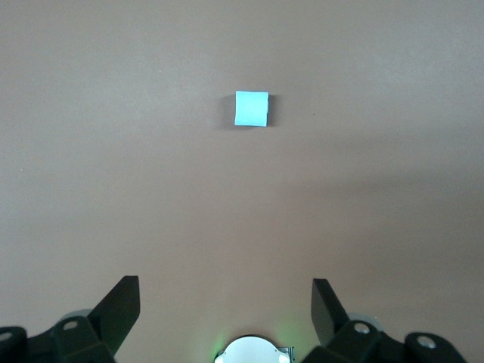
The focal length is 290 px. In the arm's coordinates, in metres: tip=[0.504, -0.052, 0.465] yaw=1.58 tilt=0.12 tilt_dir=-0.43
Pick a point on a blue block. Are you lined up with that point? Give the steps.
Blue block: pixel (251, 103)
Going straight down, the gripper lands at: (250, 170)
Error right in the picture ~ 0.006 m
Error up in the picture ~ 0.132 m
Picture right, in the arm's axes = (cos(yaw), sin(yaw)) = (cos(1.58), sin(1.58)) = (-0.009, 1.000)
Picture up, in the arm's axes = (-sin(yaw), cos(yaw)) = (-1.000, -0.009)
Move = error right * picture right + error up * picture up = 0.006 * (-0.009, 1.000) + 0.132 * (-1.000, -0.009) = (-0.132, 0.005) m
Target = tip + move = (0.504, -0.052) + (-0.132, 0.005) = (0.372, -0.047) m
Length of the move = sqrt((-0.132)**2 + 0.005**2) = 0.132 m
Lined up (within 0.02 m)? 0.132 >= 0.02, so no
